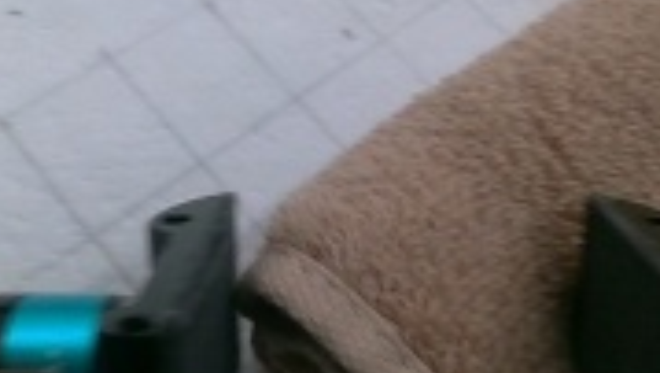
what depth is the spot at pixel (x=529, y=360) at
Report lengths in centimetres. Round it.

9

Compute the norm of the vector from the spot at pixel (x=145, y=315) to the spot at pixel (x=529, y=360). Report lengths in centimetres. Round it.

5

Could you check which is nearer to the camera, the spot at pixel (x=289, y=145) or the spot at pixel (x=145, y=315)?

spot at pixel (x=145, y=315)

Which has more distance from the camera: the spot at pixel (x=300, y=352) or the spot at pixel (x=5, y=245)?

spot at pixel (x=5, y=245)

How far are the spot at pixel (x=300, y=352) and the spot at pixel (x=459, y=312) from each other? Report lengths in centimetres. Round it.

2

